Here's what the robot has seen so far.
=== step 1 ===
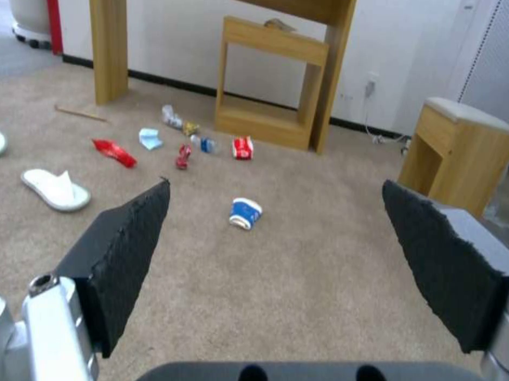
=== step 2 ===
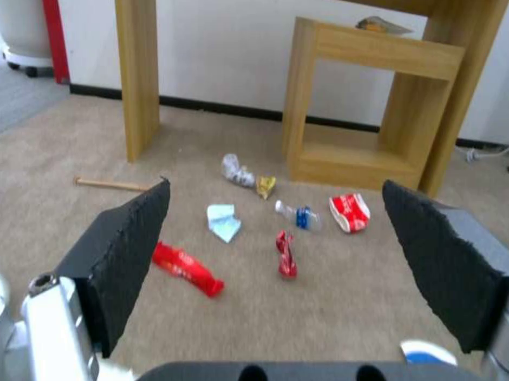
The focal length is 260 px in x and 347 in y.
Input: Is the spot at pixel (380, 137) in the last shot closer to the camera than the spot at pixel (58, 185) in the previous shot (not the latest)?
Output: Nope
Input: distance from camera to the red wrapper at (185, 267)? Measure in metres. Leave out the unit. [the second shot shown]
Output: 0.66
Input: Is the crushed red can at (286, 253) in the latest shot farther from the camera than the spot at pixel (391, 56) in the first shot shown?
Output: Nope
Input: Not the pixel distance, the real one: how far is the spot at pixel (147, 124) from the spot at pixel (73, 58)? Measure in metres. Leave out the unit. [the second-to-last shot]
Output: 1.09
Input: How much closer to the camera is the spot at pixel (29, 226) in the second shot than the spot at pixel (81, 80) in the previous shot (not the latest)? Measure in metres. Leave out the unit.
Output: 1.03
